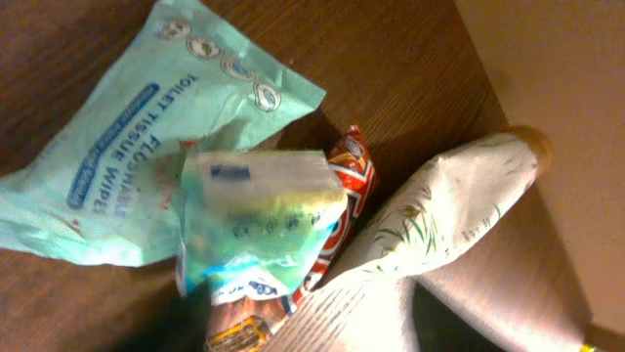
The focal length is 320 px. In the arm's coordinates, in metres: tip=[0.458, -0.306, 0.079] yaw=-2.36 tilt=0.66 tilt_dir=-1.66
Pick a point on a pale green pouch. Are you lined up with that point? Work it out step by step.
Pale green pouch: at (193, 86)
Spot straight below the gripper: (278, 271)
Error right in the picture ~ -0.026 m
Error up in the picture ~ 0.066 m
Picture right, in the arm's axes = (cos(yaw), sin(yaw)) = (cos(-2.36), sin(-2.36)) = (-0.710, -0.704)
Picture up, in the arm's axes = (-sin(yaw), cos(yaw)) = (0.704, -0.710)
Move = error right * picture right + error up * picture up = -0.026 * (-0.710, -0.704) + 0.066 * (0.704, -0.710) = (0.065, -0.029) m
New position = tip + move = (0.458, -0.306) + (0.065, -0.029) = (0.523, -0.335) m
Length of the move = sqrt(0.065**2 + (-0.029)**2) = 0.071 m
Lined up (within 0.02 m)? 0.071 >= 0.02, so no
